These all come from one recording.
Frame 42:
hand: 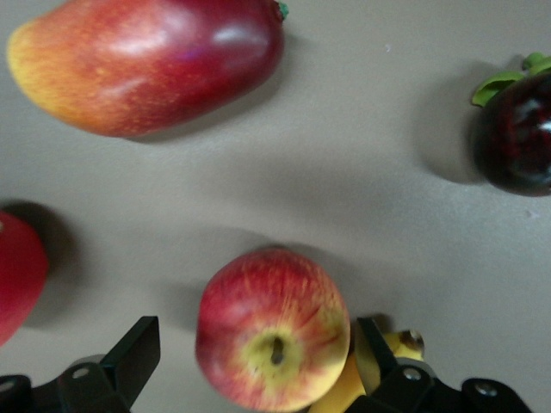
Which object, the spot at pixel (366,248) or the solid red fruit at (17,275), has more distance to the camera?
the spot at pixel (366,248)
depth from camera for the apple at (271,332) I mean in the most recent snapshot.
about 136 millimetres
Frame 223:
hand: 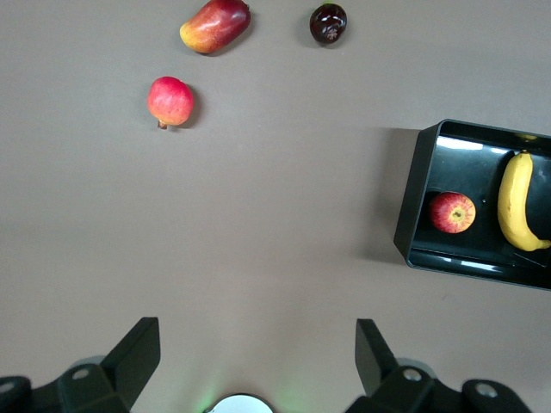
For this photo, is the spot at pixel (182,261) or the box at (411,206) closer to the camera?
the box at (411,206)
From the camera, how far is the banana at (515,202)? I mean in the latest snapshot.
about 579 millimetres
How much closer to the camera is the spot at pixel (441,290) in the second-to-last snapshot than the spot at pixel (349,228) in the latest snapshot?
440 millimetres
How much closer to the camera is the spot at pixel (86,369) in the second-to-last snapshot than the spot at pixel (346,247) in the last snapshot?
541 millimetres
